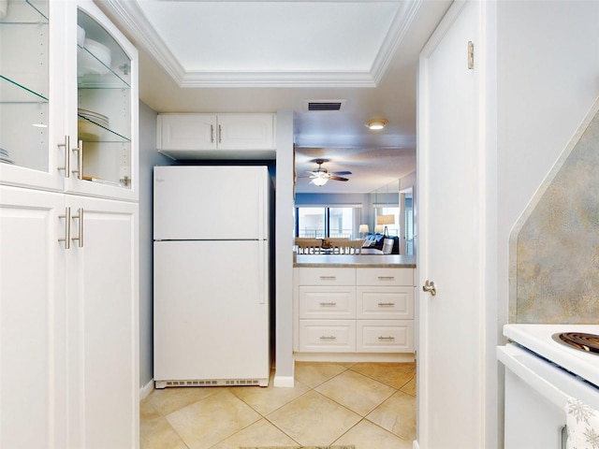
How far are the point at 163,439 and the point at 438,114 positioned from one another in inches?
89.9

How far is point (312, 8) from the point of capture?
1450mm

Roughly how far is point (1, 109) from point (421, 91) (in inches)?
65.8

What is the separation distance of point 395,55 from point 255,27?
2.46ft

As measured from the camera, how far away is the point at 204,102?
221cm

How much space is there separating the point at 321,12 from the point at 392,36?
1.21 feet

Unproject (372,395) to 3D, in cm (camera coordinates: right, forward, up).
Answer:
(53, 220, -124)

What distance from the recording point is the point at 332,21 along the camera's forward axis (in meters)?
1.53

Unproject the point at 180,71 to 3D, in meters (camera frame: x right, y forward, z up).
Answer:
(-0.73, 1.87, 0.94)

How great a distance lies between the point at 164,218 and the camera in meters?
2.24

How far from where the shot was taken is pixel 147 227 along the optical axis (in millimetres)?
2227

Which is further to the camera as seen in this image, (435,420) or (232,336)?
(232,336)

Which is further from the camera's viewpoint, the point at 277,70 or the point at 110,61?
the point at 277,70

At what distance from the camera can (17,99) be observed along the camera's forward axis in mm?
924

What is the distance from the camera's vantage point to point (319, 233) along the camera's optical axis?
11758 mm

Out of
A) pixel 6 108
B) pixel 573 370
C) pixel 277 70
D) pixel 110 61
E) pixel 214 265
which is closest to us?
pixel 573 370

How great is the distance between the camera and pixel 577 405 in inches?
24.5

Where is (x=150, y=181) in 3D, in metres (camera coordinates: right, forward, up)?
(-1.12, 2.28, 0.32)

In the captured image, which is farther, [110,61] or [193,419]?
[193,419]

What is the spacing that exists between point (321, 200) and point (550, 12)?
10.0 metres

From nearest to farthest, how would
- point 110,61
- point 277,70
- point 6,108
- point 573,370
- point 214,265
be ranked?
point 573,370 < point 6,108 < point 110,61 < point 277,70 < point 214,265

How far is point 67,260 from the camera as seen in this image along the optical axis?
1009 millimetres

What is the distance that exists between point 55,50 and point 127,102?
18.1 inches
